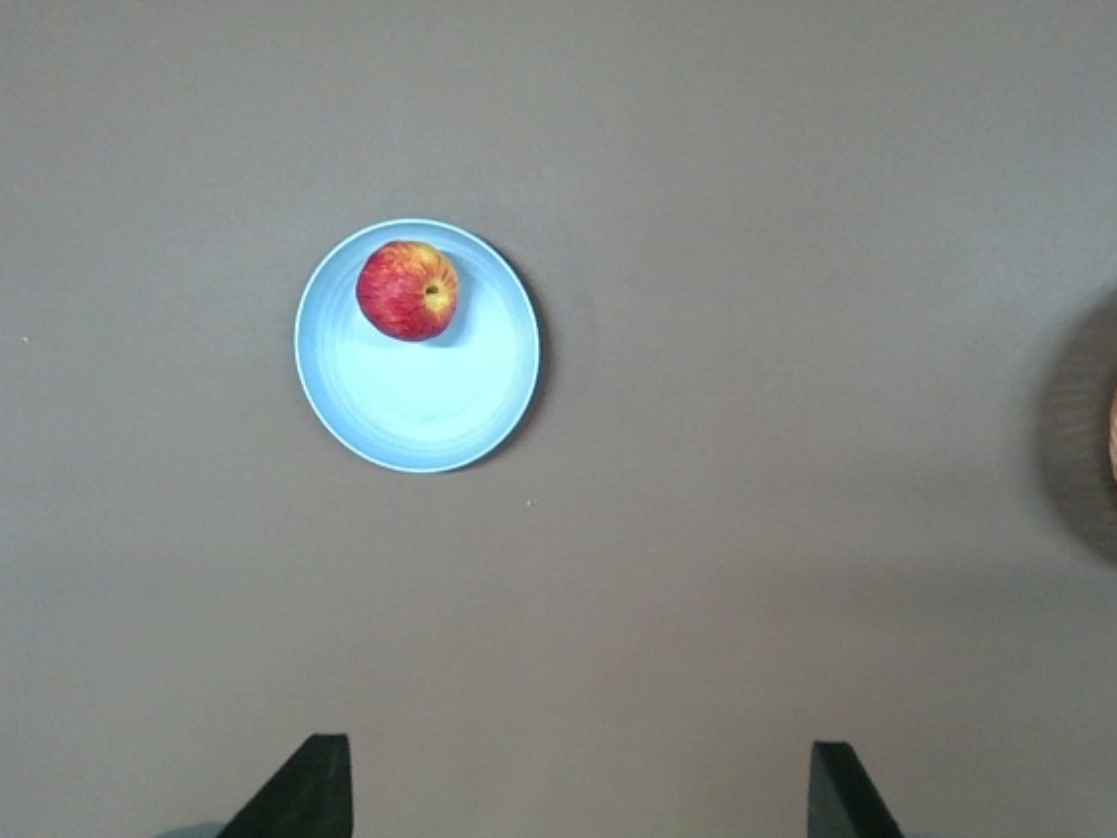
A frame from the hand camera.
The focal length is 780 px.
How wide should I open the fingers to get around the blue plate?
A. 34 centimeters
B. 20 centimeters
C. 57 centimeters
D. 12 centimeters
B. 20 centimeters

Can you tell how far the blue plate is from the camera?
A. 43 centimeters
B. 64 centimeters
B. 64 centimeters

